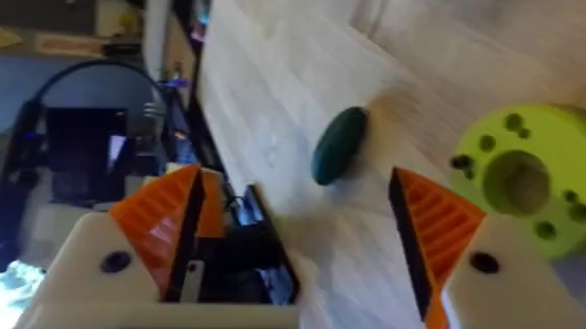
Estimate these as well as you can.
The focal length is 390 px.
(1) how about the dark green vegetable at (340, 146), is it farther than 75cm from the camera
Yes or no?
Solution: No
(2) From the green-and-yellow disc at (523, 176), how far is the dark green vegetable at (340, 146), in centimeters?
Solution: Looks like 16.0cm.
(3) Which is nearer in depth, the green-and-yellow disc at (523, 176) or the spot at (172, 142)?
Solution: The green-and-yellow disc at (523, 176), by the look of it.
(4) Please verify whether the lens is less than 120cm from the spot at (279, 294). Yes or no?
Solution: Yes
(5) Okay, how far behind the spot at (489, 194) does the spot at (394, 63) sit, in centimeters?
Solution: Roughly 9.3cm farther from the camera.
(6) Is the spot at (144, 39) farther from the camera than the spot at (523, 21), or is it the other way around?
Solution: The spot at (144, 39), by depth.
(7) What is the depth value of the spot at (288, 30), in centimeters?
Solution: 49.7cm, roughly.
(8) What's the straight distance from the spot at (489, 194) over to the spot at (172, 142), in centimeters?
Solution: Around 92.8cm, point to point.
